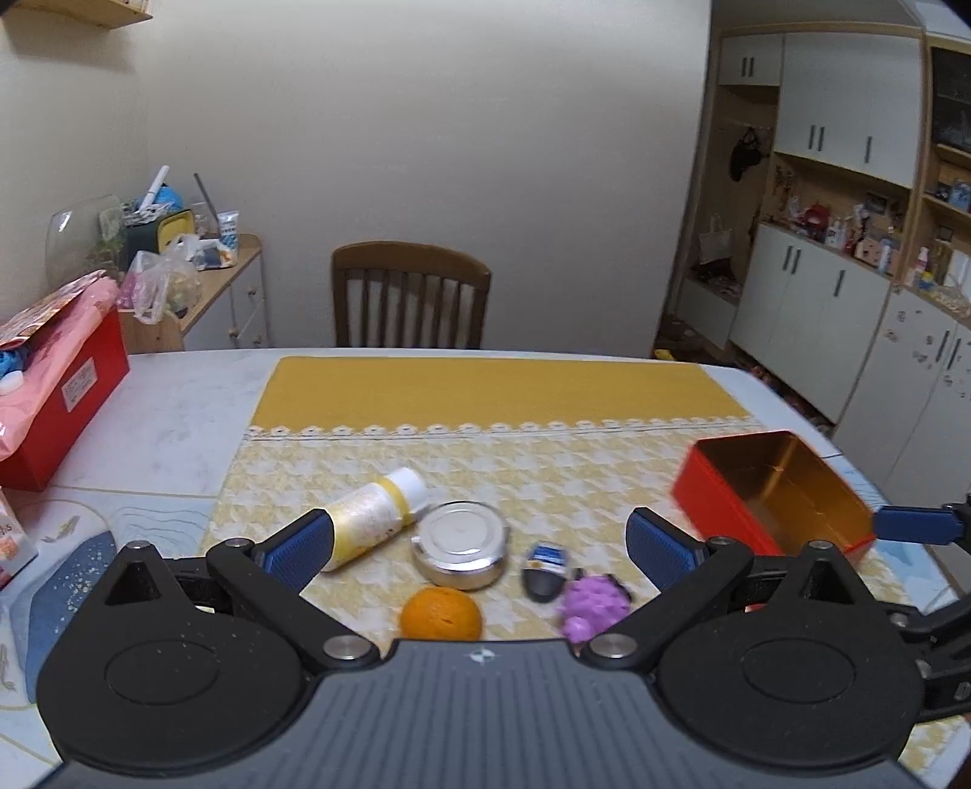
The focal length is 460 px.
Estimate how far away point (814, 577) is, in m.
0.07
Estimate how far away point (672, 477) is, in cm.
47.1
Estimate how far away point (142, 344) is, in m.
0.57
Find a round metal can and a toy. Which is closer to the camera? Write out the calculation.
Round metal can: at (460, 541), depth ≈ 33.6 cm
Toy: at (595, 601), depth ≈ 28.0 cm
Depths: 28.0 < 33.6
Closer to the camera: toy
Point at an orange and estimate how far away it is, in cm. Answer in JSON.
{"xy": [440, 612], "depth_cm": 25.7}
